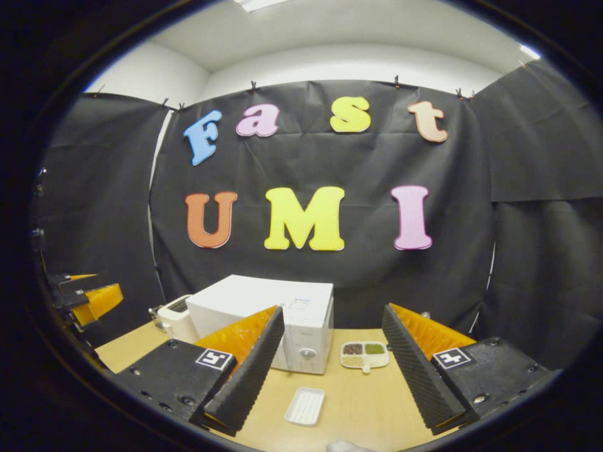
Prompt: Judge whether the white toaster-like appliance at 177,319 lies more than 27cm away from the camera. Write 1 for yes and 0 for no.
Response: 1

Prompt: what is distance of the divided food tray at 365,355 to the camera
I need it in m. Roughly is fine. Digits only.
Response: 0.50

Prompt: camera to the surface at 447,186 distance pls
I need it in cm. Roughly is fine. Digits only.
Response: 69

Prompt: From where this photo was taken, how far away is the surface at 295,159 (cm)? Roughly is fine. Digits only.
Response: 88

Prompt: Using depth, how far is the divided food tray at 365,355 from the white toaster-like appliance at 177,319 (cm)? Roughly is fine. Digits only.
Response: 62

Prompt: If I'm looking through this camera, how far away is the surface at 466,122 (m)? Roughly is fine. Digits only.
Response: 0.64

